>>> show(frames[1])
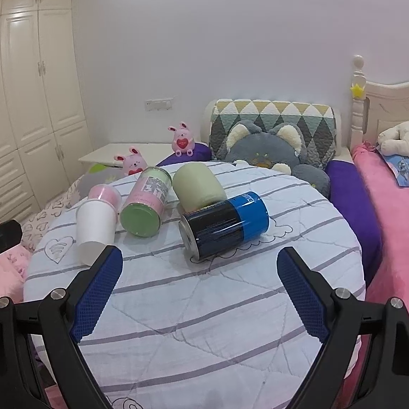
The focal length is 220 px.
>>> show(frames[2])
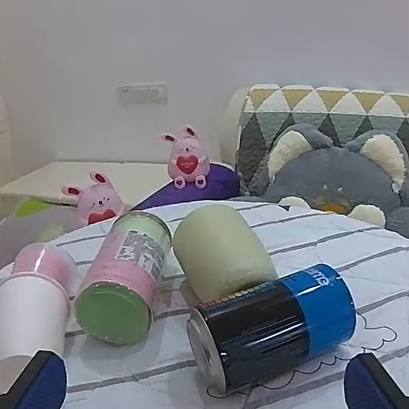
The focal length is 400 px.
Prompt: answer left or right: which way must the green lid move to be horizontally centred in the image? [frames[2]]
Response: Right

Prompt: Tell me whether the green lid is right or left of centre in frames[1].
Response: Left

